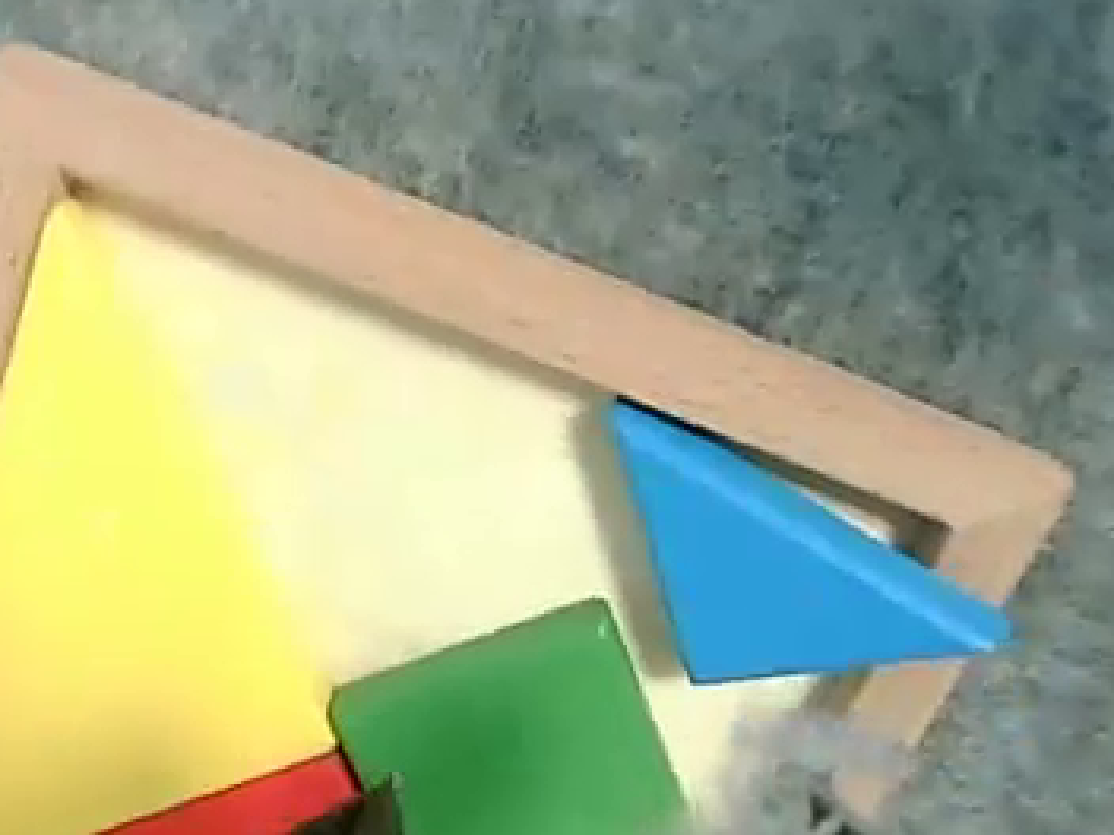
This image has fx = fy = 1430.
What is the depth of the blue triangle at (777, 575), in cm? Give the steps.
Real size: about 2.3 cm
Edge pixels: (713, 681), (822, 503)
Size in pixels = sqrt((822 - 713)^2 + (681 - 503)^2) = 209 px
Distance from the camera = focal length * real size / size in pixels = 1430 * 2.3 / 209 = 15.7 cm
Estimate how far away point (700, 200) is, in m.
0.15
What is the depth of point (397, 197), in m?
0.15
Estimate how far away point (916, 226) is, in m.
0.15
